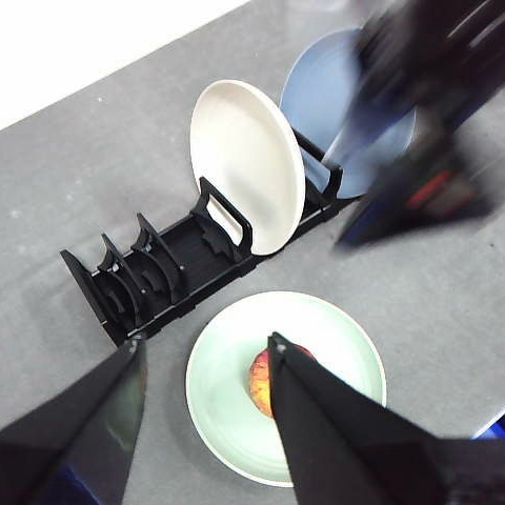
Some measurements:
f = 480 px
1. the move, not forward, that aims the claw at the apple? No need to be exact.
5 cm to the right and 20 cm down
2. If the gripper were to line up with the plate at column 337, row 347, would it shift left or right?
right
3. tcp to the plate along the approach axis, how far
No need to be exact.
34 cm
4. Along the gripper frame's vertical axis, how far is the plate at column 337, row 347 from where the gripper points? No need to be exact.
21 cm down
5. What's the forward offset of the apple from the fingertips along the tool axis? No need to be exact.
27 cm
